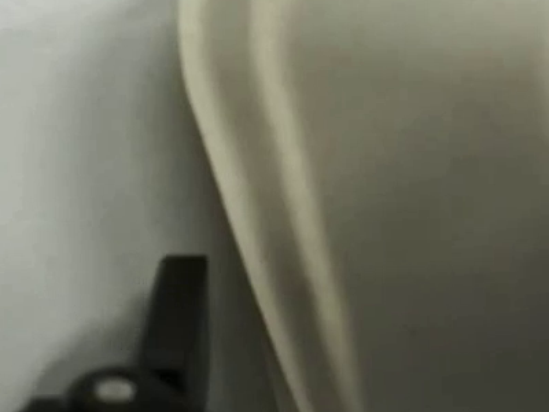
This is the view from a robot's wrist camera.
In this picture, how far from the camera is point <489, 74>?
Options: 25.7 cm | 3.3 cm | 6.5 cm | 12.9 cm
12.9 cm
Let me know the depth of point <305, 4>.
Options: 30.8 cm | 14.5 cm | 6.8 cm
14.5 cm
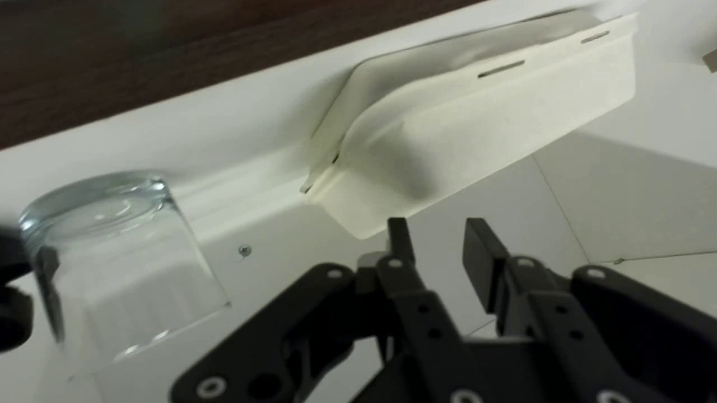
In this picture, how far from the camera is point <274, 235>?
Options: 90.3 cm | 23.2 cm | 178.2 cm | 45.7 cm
45.7 cm
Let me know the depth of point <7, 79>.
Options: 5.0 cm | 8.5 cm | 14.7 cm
14.7 cm
